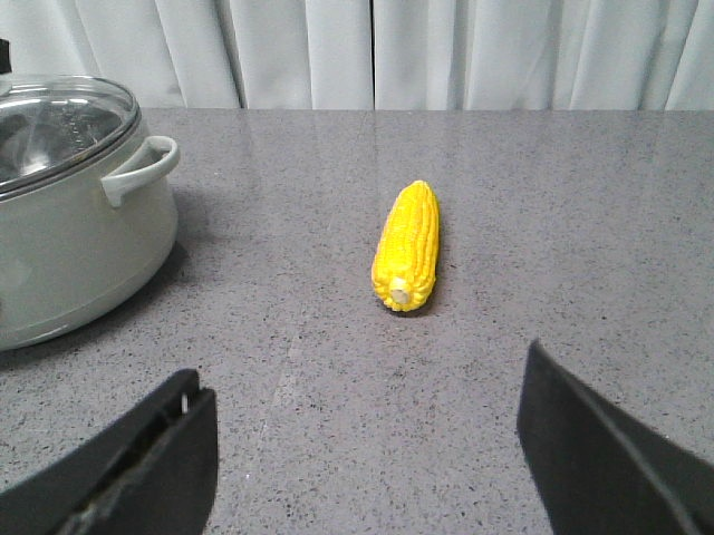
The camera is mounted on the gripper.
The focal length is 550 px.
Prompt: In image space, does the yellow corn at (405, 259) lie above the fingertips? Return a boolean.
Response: true

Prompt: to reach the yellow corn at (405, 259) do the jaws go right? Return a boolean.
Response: true

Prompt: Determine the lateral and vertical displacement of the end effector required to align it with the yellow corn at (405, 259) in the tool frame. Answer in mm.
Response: right by 35 mm / down by 81 mm

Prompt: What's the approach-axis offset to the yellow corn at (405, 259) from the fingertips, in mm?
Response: 298 mm

